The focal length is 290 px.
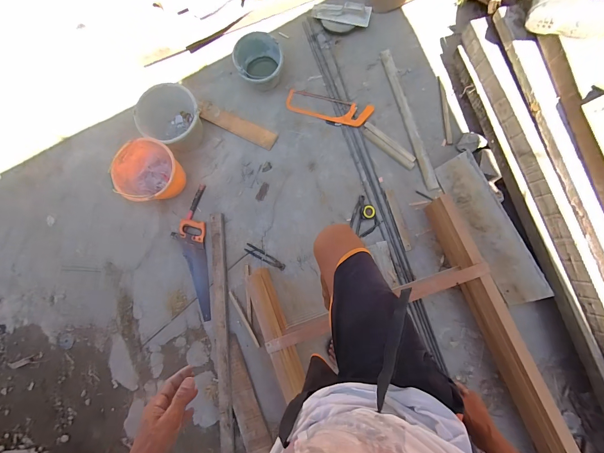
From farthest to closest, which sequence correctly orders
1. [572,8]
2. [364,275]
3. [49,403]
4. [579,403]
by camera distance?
[49,403]
[579,403]
[572,8]
[364,275]

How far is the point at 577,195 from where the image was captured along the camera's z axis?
0.977m

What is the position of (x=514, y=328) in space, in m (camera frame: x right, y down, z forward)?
(0.739, 0.355, 1.007)

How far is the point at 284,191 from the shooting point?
4.634ft

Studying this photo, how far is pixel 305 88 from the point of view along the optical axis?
144.2 cm

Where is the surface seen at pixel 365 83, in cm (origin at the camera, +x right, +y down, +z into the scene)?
(30.3, -68.5, 138.3)

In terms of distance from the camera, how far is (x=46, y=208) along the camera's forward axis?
151.3cm

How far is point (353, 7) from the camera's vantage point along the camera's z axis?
131.9 centimetres

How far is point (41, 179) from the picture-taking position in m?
1.537

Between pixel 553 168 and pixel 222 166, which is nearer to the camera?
pixel 553 168

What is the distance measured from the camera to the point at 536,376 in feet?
3.193

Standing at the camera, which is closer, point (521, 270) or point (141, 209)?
point (521, 270)

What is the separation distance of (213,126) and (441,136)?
3.628 ft

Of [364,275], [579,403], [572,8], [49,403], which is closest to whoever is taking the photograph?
[364,275]

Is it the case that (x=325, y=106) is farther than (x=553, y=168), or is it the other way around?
(x=325, y=106)

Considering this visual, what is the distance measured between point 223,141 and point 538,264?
58.24 inches

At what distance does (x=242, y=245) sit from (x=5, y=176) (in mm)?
1359

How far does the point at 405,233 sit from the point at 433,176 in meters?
0.293

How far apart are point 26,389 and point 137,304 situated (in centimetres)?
66.3

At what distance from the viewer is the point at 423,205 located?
4.323ft

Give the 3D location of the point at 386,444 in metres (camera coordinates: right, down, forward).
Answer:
(0.100, 0.257, 0.341)

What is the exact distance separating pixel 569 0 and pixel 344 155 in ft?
2.842

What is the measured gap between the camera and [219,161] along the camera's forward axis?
1.457 metres
